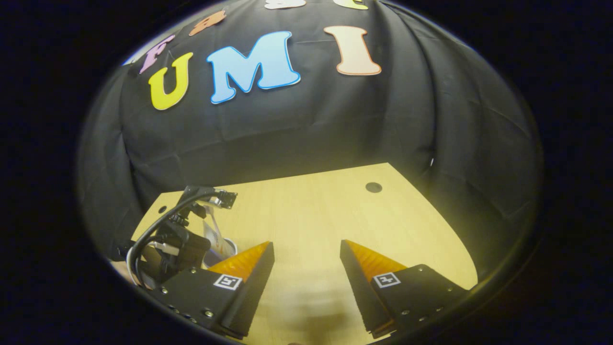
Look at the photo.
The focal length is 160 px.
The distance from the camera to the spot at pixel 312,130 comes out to 53 centimetres.
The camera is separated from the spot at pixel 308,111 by 49 centimetres.
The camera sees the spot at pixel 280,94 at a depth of 46 centimetres.
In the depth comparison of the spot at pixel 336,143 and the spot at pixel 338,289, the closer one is the spot at pixel 338,289.
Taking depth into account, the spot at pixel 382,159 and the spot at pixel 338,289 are 56 centimetres apart.
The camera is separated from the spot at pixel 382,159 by 59 centimetres.
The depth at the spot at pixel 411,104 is 44 centimetres.
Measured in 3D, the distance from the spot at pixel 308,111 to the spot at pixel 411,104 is 42 centimetres.
